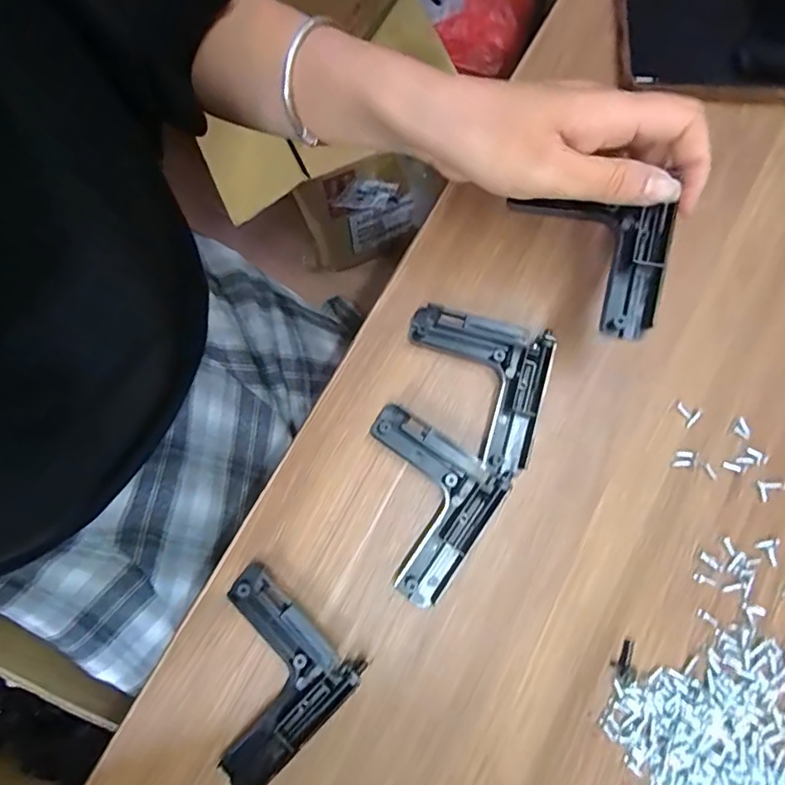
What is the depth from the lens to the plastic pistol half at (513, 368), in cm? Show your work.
Edge pixels: (522, 328), (490, 467)
Physical size parallel to the image plane ≈ 7.4 cm
Size in the image = √((522 - 490)² + (467 - 328)²) = 143 px
Focal length ≈ 520 px
Depth = focal length × physical size / size in the image = 520 × 7.4 / 143 = 26.9 cm
